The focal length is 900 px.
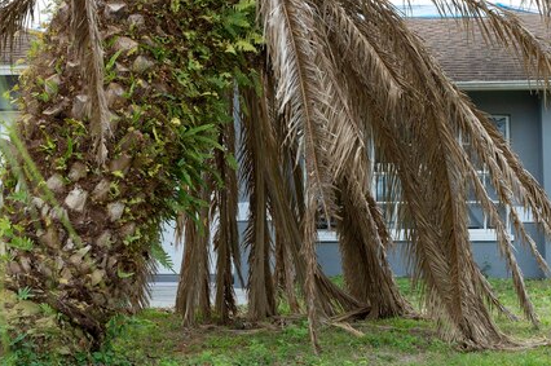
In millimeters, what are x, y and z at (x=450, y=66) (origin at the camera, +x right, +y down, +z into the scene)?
(2882, -1919, 14907)

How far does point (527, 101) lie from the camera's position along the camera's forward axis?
48.7ft

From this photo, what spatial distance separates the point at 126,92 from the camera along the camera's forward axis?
5.78m

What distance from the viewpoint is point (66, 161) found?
5732 mm

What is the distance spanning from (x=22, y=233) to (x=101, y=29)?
4.72 feet

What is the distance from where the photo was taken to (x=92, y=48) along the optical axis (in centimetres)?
500

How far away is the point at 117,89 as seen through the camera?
577 cm

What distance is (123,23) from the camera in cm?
591

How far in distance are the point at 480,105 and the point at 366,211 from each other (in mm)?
7399

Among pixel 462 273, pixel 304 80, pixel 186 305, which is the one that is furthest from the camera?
pixel 186 305

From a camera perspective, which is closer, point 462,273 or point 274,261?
point 462,273

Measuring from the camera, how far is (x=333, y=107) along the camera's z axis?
545cm

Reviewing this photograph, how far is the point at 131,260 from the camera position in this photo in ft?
19.4

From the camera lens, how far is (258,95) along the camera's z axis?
23.5ft

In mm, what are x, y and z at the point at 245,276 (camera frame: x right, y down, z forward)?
(-472, 1441, 13913)

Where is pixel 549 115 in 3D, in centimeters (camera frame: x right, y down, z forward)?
(438, -108, 1464)

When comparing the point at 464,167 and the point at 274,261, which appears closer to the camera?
the point at 464,167

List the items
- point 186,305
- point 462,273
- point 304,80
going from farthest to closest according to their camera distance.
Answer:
point 186,305, point 462,273, point 304,80

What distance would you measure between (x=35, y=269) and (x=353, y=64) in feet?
9.89

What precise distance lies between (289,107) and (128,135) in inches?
42.2

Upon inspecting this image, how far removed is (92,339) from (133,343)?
1.51 metres

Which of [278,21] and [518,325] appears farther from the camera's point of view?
[518,325]

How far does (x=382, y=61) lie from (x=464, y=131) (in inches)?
35.7
